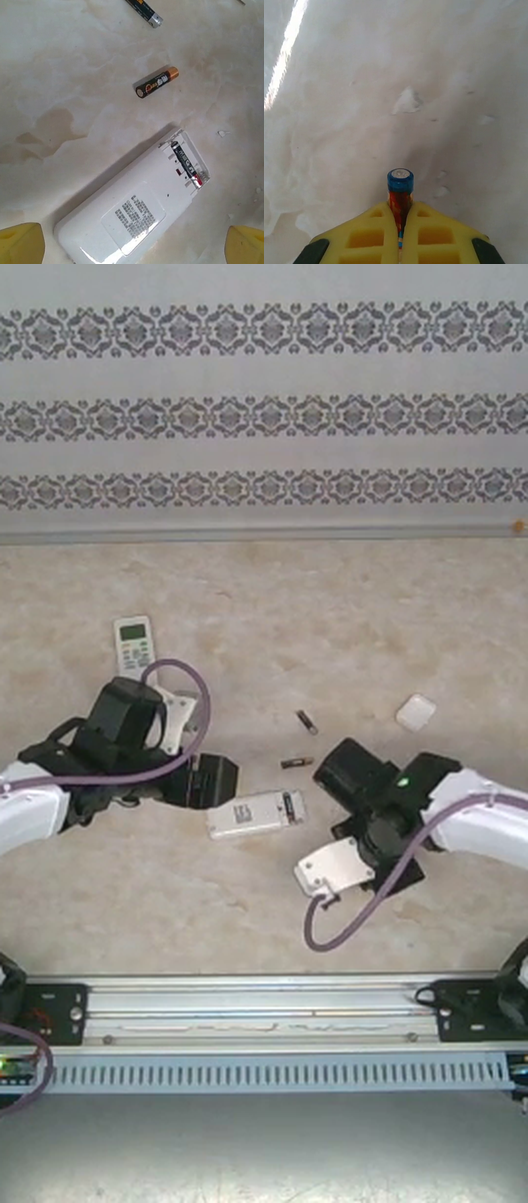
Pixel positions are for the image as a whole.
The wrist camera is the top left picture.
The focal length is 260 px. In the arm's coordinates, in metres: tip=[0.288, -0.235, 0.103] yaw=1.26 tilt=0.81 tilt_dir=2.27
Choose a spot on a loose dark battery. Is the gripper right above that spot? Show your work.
Loose dark battery: pixel (157, 82)
Going straight down, the gripper lands at: (76, 221)
Error right in the picture: about 0.062 m
Error up in the picture: about 0.106 m
Picture right, in the arm's axes = (cos(yaw), sin(yaw)) = (cos(1.26), sin(1.26)) = (0.306, 0.952)
Picture up, in the arm's axes = (-sin(yaw), cos(yaw)) = (-0.952, 0.306)
Move = error right * picture right + error up * picture up = 0.062 * (0.306, 0.952) + 0.106 * (-0.952, 0.306) = (-0.082, 0.091) m
Target = tip + move = (0.288, -0.235) + (-0.082, 0.091) = (0.206, -0.144) m
Length of the move = sqrt((-0.082)^2 + 0.091^2) = 0.122 m
Lined up (within 0.02 m)? 0.122 >= 0.02, so no
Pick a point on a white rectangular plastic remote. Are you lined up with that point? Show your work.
White rectangular plastic remote: pixel (125, 226)
Going straight down, the gripper lands at: (76, 221)
Error right in the picture: about 0.033 m
Error up in the picture: about -0.003 m
Picture right, in the arm's axes = (cos(yaw), sin(yaw)) = (cos(1.26), sin(1.26)) = (0.306, 0.952)
Picture up, in the arm's axes = (-sin(yaw), cos(yaw)) = (-0.952, 0.306)
Move = error right * picture right + error up * picture up = 0.033 * (0.306, 0.952) + (-0.003) * (-0.952, 0.306) = (0.013, 0.030) m
Target = tip + move = (0.288, -0.235) + (0.013, 0.030) = (0.301, -0.205) m
Length of the move = sqrt(0.013^2 + 0.030^2) = 0.033 m
Lined up (within 0.02 m)? 0.033 >= 0.02, so no
